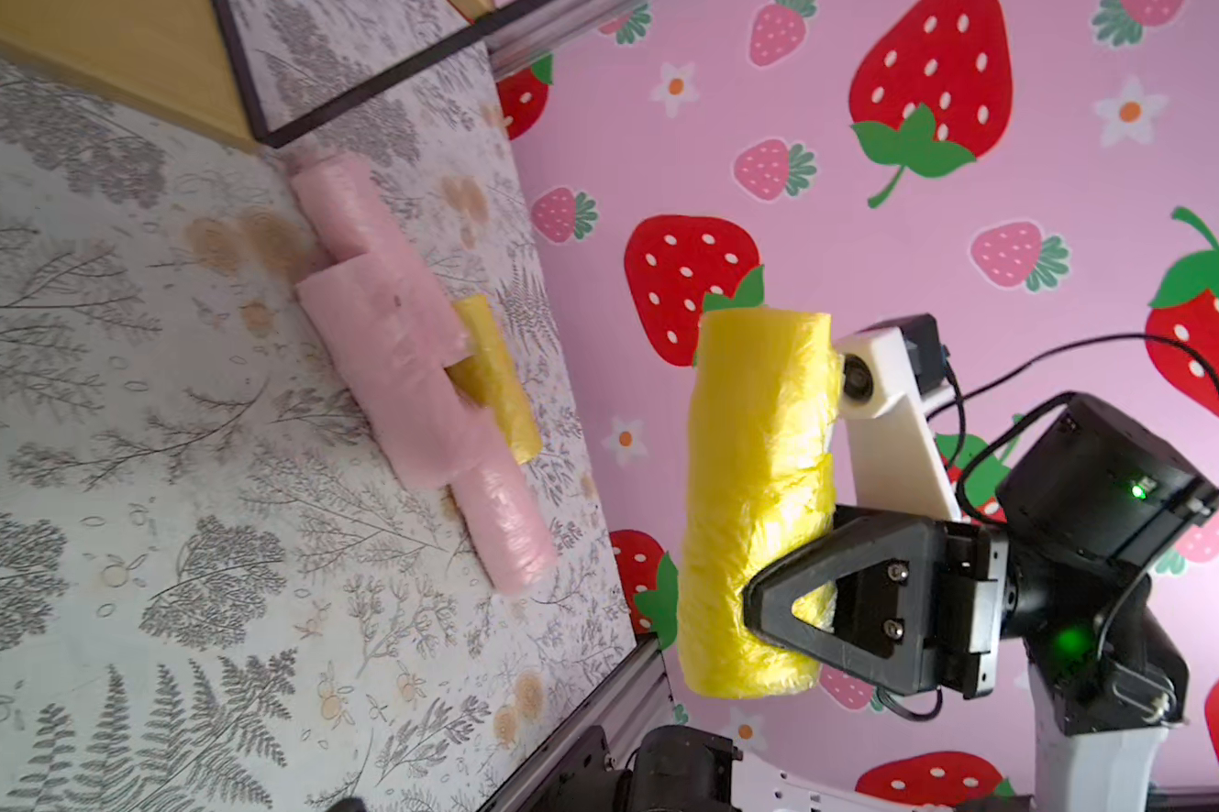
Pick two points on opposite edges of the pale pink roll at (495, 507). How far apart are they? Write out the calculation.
True span ≈ 5.2 cm
Edges: (466, 521), (531, 492)
Apparent span = √((531 - 466)² + (521 - 492)²) = 71 px
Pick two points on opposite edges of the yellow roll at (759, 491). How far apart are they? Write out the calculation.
True span ≈ 12.7 cm
Edges: (746, 697), (772, 309)
Apparent span = √((772 - 746)² + (697 - 309)²) = 389 px
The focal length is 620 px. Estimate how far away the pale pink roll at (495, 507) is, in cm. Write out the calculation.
Distance from the camera = focal length × true span / apparent span = 620 × 5.2 / 71 = 45.4 cm
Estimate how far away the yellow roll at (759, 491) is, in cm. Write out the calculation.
Distance from the camera = focal length × true span / apparent span = 620 × 12.7 / 389 = 20.2 cm
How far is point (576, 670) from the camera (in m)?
0.579
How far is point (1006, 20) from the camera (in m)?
0.624
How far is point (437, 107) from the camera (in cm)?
59.3
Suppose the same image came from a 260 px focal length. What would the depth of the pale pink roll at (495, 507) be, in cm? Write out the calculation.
Distance from the camera = focal length × true span / apparent span = 260 × 5.2 / 71 = 19.0 cm
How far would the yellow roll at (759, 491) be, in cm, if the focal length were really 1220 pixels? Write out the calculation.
Distance from the camera = focal length × true span / apparent span = 1220 × 12.7 / 389 = 39.8 cm
